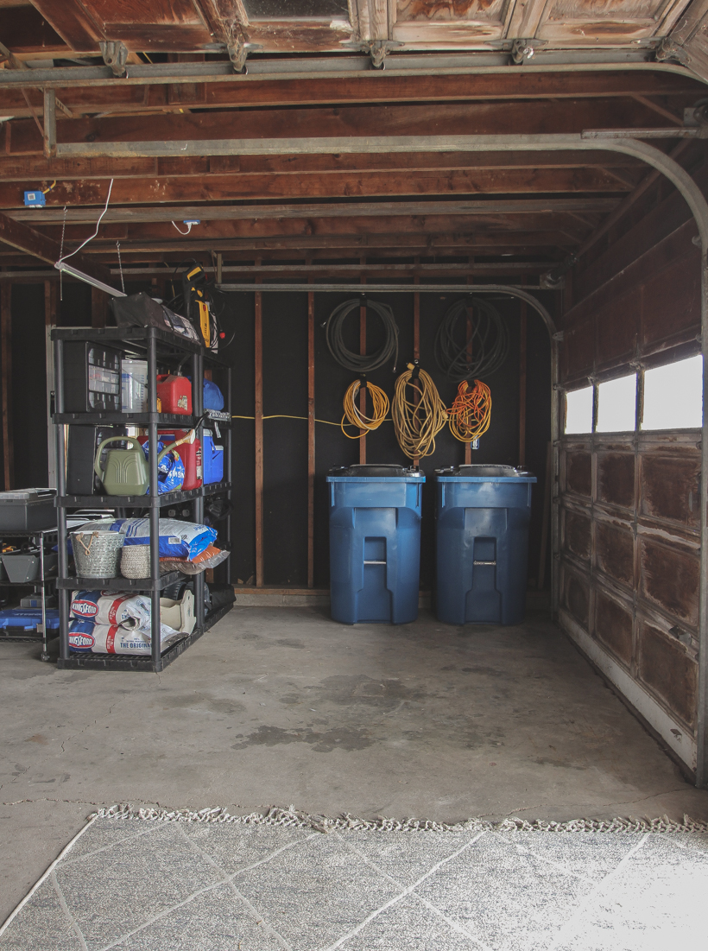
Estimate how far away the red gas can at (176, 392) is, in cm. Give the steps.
Edge pixels: (173, 374), (173, 413)
Physical size ≈ 24.2 cm
Size in the image = 413 - 374 = 39 px
Focal length ≈ 620 px
Distance from the camera = focal length * physical size / size in the image = 620 * 24.2 / 39 = 384.7 cm
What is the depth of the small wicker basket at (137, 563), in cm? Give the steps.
Edge pixels: (135, 544), (135, 579)
Physical size ≈ 19.3 cm
Size in the image = 579 - 544 = 35 px
Distance from the camera = focal length * physical size / size in the image = 620 * 19.3 / 35 = 341.9 cm
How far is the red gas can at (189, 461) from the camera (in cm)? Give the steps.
Edge pixels: (181, 430), (183, 490)
Physical size ≈ 39.0 cm
Size in the image = sqrt((183 - 181)^2 + (490 - 430)^2) = 60 px
Distance from the camera = focal length * physical size / size in the image = 620 * 39.0 / 60 = 403.0 cm
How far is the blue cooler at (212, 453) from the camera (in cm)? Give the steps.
Edge pixels: (209, 429), (209, 483)
Physical size ≈ 39.0 cm
Size in the image = 483 - 429 = 54 px
Distance from the camera = focal length * physical size / size in the image = 620 * 39.0 / 54 = 447.8 cm
